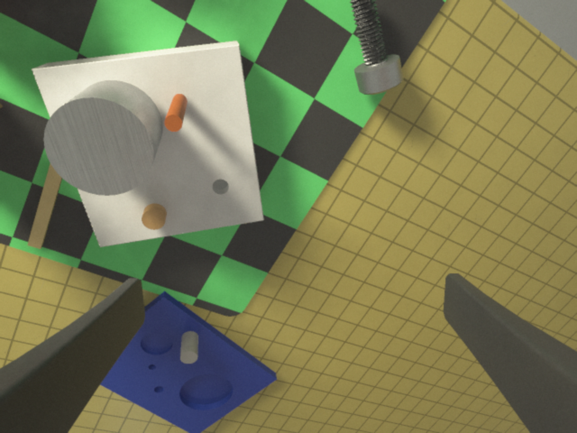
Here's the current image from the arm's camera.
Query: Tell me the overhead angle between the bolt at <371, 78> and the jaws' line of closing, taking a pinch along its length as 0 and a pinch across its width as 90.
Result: 72°
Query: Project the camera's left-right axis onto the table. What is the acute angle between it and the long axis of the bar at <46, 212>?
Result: 63°
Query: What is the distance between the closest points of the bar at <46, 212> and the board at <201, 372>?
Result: 9.3 cm
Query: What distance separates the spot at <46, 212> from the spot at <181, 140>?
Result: 11.9 cm
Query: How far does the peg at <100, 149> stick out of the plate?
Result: 4.8 cm
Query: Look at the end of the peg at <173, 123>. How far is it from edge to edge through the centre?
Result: 0.9 cm
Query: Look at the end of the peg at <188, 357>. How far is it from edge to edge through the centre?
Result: 1.4 cm
